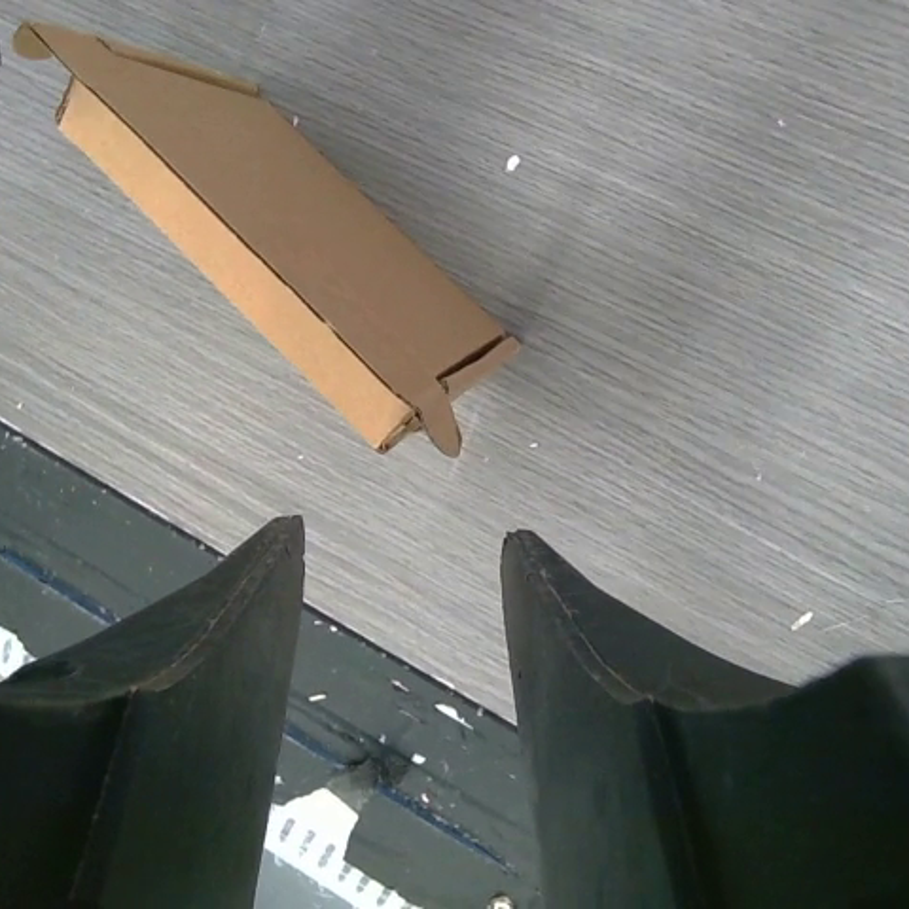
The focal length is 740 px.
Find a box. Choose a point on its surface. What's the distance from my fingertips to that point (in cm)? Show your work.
Where the fingertips would meet: pixel (399, 543), depth ~ 14.9 cm
Box: pixel (290, 241), depth ~ 19.2 cm
Forward = object depth - fingertip depth = 19.2 - 14.9 = 4.3 cm
Right of the fingertips ~ -2.9 cm
Down from the fingertips ~ -7.3 cm
Total distance = sqrt(forward**2 + right**2 + down**2) = sqrt(4.3**2 + (-2.9)**2 + (-7.3)**2) = 9.0 cm
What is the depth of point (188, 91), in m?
0.22
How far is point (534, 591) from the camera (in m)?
0.11
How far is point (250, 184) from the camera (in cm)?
20.2
